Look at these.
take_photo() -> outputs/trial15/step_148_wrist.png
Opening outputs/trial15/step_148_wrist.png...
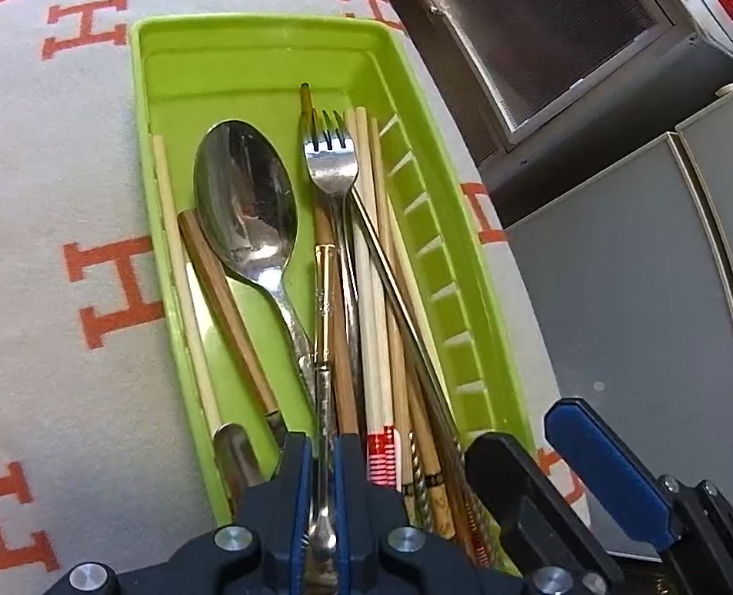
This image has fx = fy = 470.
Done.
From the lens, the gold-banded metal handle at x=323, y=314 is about 18.0 centimeters away.
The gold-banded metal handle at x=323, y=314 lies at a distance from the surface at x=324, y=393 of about 3.0 centimeters.
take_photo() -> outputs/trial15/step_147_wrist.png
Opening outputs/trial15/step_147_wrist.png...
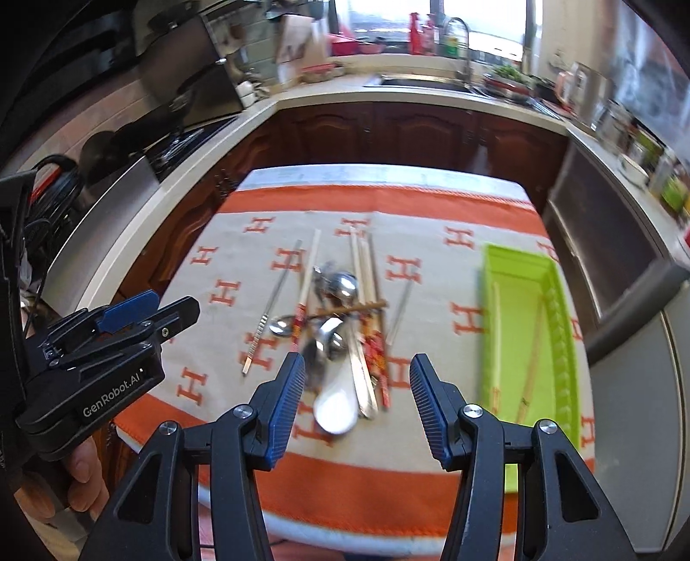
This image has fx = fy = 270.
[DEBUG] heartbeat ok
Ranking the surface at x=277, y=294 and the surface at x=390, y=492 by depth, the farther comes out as the surface at x=277, y=294.
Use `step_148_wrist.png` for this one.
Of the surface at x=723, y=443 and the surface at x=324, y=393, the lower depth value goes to the surface at x=324, y=393.
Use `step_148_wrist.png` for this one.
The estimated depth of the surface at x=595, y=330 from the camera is 59.7 centimeters.
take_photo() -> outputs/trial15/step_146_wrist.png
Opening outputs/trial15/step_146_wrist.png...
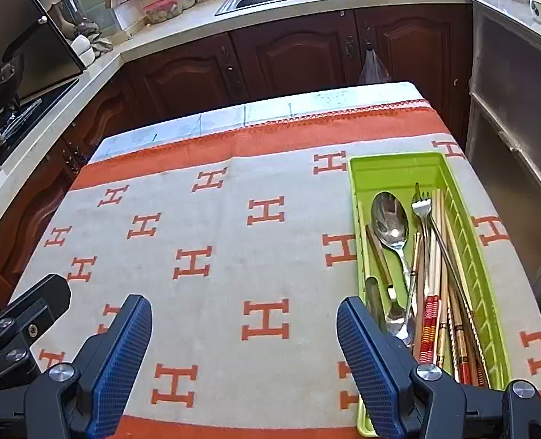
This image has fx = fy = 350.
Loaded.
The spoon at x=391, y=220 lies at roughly 35.5 centimeters from the camera.
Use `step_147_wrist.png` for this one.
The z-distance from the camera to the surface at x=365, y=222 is 41.8 centimeters.
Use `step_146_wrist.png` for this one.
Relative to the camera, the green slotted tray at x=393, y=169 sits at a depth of 39.2 centimeters.
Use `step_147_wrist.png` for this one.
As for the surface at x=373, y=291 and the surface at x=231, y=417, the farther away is the surface at x=373, y=291.
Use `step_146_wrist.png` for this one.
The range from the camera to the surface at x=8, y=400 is 5.8 centimeters.
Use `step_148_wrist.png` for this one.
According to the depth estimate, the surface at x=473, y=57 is 62.4 centimeters from the camera.
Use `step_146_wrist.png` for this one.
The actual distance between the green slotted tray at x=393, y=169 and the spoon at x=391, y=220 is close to 7.3 centimeters.
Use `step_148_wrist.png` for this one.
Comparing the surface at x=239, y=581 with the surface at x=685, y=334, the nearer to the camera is the surface at x=239, y=581.
